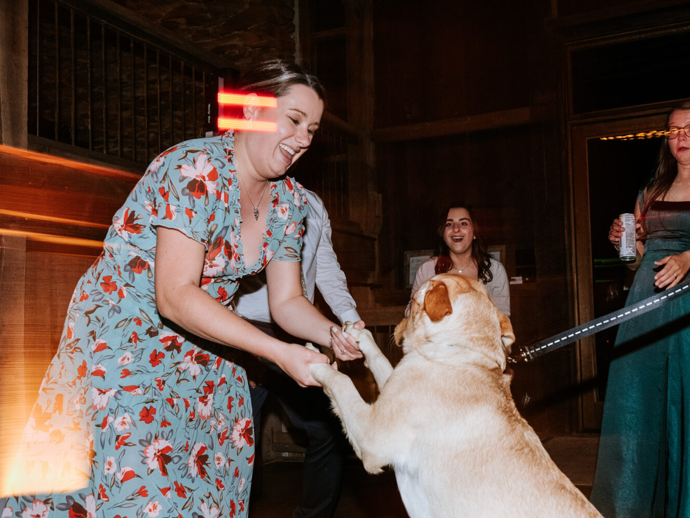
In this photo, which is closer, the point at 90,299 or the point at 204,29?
the point at 90,299

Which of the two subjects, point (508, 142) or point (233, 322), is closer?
point (233, 322)

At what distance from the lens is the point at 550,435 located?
20.0 feet

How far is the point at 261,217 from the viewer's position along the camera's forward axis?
6.94 ft

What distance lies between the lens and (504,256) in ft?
20.7

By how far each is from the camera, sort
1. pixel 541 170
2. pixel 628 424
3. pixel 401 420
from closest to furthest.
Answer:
pixel 401 420
pixel 628 424
pixel 541 170

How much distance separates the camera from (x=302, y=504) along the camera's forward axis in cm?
361

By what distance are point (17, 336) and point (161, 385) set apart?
2217 mm

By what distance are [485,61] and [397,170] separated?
5.06 feet

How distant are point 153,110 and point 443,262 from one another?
3725 millimetres

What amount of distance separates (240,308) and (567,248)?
3.98m

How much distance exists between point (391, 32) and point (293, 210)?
17.8ft

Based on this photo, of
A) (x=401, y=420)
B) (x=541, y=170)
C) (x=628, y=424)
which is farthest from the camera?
(x=541, y=170)

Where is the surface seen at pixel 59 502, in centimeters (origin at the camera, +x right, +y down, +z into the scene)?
(-82, 70, 169)

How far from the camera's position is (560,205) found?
621 centimetres

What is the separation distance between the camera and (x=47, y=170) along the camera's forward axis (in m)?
3.62

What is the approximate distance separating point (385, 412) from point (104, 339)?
932 millimetres

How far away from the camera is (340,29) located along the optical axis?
277 inches

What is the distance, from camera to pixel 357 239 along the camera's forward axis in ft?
21.6

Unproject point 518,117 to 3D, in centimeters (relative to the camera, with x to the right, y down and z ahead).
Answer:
(185, -150, 632)

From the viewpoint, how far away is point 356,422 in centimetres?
200

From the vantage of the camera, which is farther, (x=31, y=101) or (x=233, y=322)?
(x=31, y=101)

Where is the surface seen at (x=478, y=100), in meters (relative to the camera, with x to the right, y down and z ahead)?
(1.49, -1.76, 6.61)
